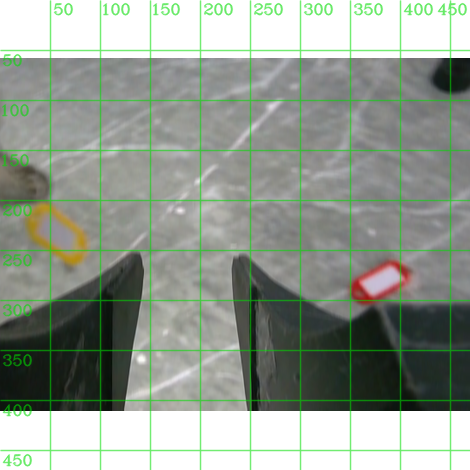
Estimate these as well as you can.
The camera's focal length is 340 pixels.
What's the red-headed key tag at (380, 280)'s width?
0.023 m
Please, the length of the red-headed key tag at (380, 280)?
0.050 m
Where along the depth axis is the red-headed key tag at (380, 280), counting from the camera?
0.271 m
